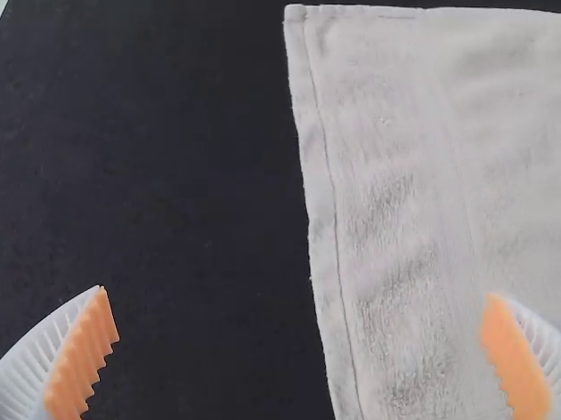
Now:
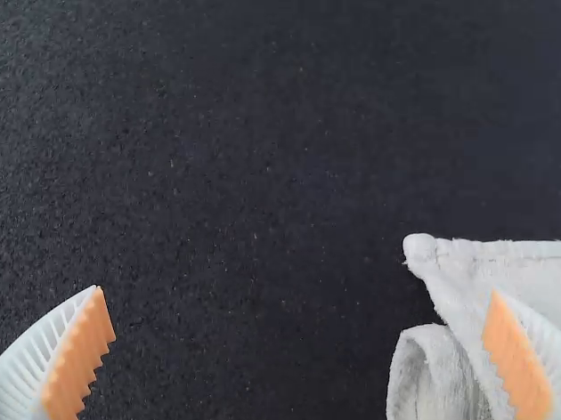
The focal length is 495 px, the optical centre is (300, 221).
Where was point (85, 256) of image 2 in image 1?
[87, 275]
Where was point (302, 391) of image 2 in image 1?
[256, 372]
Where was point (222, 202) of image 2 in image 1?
[188, 222]
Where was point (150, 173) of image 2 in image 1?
[132, 205]
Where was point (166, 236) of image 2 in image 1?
[147, 254]
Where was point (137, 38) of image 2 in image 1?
[116, 89]
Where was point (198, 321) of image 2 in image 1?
[173, 320]
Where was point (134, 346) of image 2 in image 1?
[126, 342]
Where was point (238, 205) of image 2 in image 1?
[201, 224]
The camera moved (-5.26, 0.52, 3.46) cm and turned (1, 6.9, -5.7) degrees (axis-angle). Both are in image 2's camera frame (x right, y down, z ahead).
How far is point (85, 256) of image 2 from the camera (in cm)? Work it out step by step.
In image 1: (87, 275)
Lens distortion: too large to triangulate
Depth by eye ~ 18.1 cm
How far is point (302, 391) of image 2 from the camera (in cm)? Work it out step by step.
In image 1: (256, 372)
Lens distortion: too large to triangulate
Depth by eye ~ 17.3 cm
